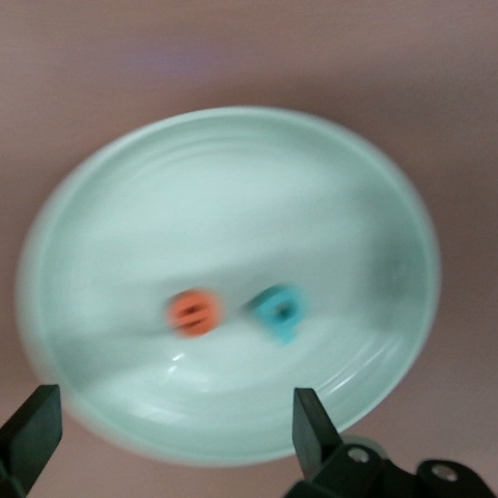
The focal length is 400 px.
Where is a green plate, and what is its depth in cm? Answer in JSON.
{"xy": [121, 218], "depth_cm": 19.4}
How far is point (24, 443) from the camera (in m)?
0.120
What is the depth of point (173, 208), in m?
0.194
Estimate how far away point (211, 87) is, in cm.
17.7
